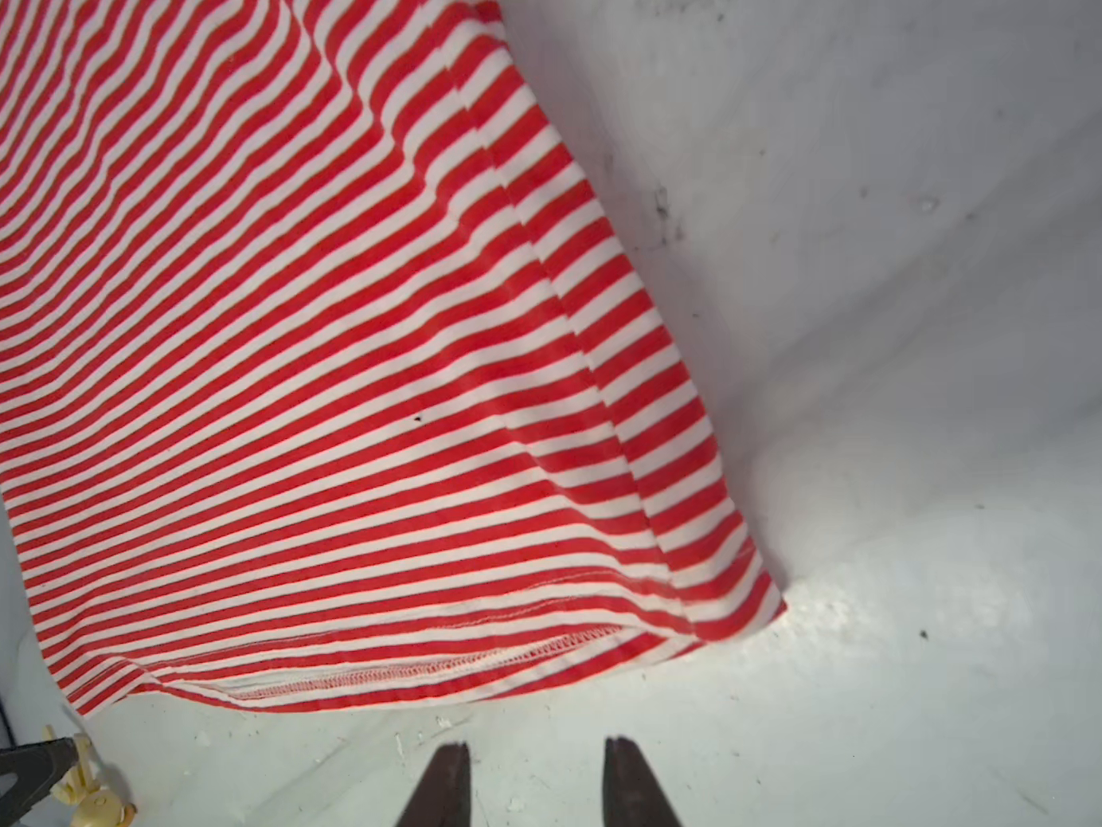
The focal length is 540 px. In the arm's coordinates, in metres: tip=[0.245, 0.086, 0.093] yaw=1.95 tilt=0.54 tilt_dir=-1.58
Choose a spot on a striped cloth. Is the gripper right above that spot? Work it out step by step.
Striped cloth: at (350, 443)
Going straight down, the gripper lands at: (637, 601)
Offset right in the image ≈ -0.103 m
Offset up in the image ≈ 0.031 m
Image right, in the arm's axes = (cos(yaw), sin(yaw)) = (cos(1.95), sin(1.95)) = (-0.370, 0.929)
Image up, in the arm's axes = (-sin(yaw), cos(yaw)) = (-0.929, -0.370)
Move = offset right × image right + offset up × image up = -0.103 × (-0.370, 0.929) + 0.031 × (-0.929, -0.370) = (0.009, -0.107) m
New position = tip + move = (0.245, 0.086) + (0.009, -0.107) = (0.254, -0.021) m
Length of the move = √(0.009² + (-0.107)²) = 0.107 m
Lined up (within 0.02 m)? 0.107 ≥ 0.02, so no
